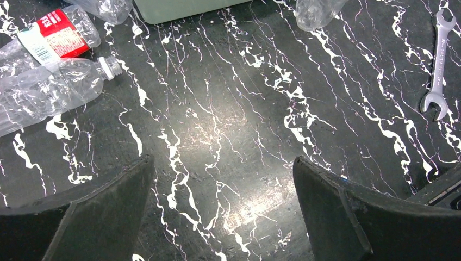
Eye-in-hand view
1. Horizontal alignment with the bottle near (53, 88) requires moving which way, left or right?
Left, as far as I can tell.
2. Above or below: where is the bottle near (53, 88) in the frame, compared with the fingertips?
In the frame, the bottle near (53, 88) is above the fingertips.
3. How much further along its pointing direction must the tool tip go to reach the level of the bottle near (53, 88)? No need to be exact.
About 0.15 m, forward only.
